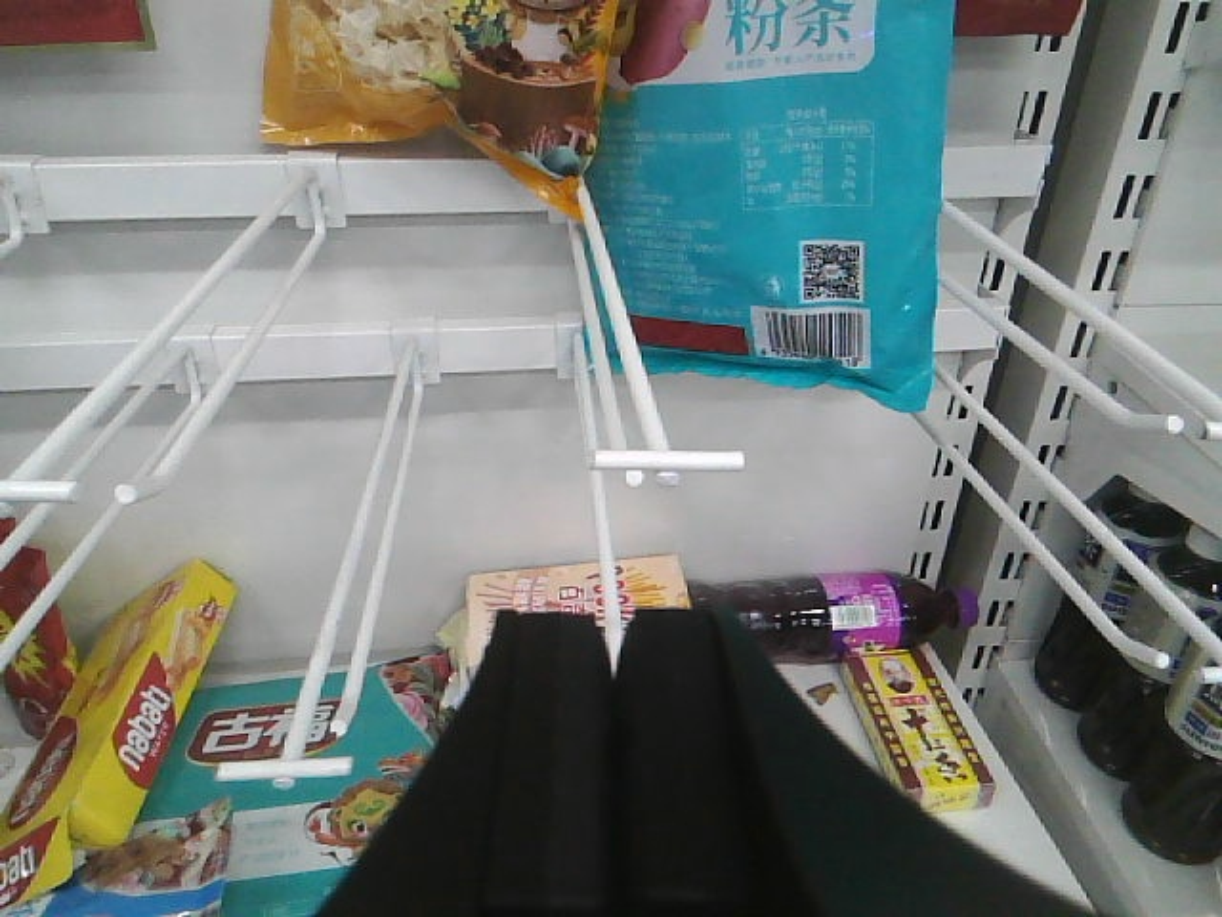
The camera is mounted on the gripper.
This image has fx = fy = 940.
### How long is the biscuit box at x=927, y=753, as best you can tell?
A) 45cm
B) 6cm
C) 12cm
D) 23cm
C

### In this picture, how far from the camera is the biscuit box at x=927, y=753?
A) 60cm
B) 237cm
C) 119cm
A

